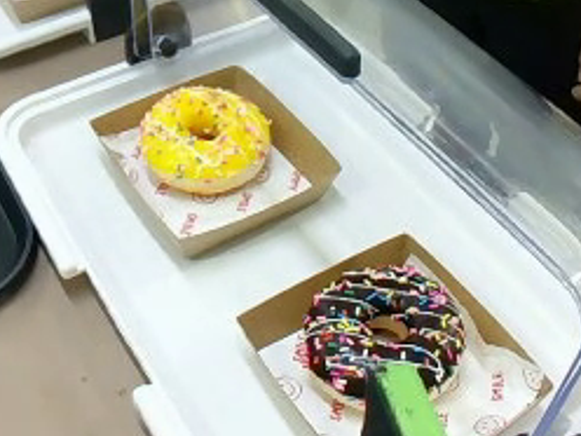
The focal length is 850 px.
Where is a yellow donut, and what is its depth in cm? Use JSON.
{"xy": [207, 139], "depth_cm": 61.5}
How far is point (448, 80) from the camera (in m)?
0.42
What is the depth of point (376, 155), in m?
0.62
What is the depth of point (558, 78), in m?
0.81
